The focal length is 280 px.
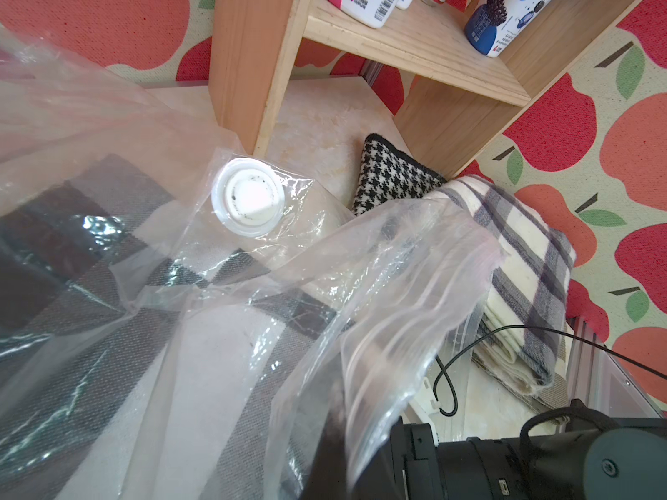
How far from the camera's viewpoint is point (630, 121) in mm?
411

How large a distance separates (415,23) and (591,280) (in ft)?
1.919

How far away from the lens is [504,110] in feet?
1.374

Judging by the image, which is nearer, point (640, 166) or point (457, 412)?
point (457, 412)

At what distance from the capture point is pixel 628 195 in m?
0.450

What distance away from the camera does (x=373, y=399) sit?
0.277 feet

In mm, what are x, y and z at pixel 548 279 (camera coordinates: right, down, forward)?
(329, 42, 407)

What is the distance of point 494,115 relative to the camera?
433 millimetres

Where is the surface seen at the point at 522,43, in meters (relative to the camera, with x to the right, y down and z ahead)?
(0.275, -0.281, 0.383)

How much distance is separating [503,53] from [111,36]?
1.727ft

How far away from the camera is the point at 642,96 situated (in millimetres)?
394

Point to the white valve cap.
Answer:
[249, 196]

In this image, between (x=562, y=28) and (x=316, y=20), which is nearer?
(x=316, y=20)

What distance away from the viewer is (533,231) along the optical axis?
465 millimetres

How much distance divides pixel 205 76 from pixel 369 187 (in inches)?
12.10

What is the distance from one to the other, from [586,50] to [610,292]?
44.8 centimetres

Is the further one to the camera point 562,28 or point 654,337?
point 654,337

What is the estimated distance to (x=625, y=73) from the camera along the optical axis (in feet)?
1.301
